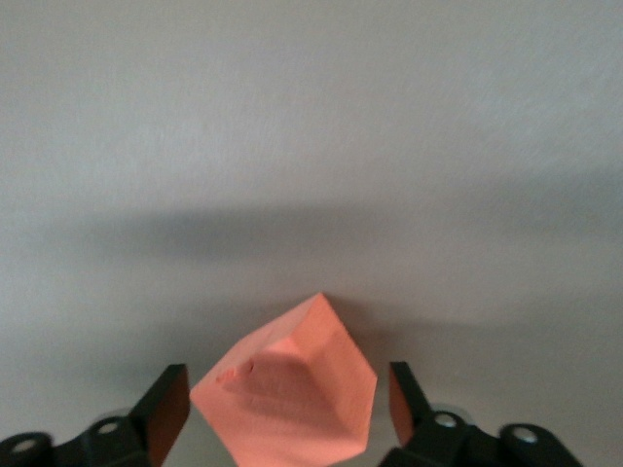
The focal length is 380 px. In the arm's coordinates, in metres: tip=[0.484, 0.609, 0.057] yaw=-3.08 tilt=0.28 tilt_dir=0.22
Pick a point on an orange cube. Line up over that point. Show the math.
Orange cube: at (291, 394)
Where the gripper would land: (289, 372)
Offset right in the picture ≈ 0.005 m
Offset up in the picture ≈ -0.002 m
Picture right, in the arm's axes = (cos(yaw), sin(yaw)) = (cos(-3.08), sin(-3.08)) = (-0.998, -0.062)
Picture up, in the arm's axes = (-sin(yaw), cos(yaw)) = (0.062, -0.998)
Move = offset right · picture right + offset up · picture up = 0.005 · (-0.998, -0.062) + (-0.002) · (0.062, -0.998) = (-0.005, 0.002) m
Target = tip + move = (0.484, 0.609) + (-0.005, 0.002) = (0.479, 0.611) m
Distance to move = √((-0.005)² + 0.002²) = 0.005 m
Lined up already (within 0.02 m)? 0.005 < 0.02, so yes
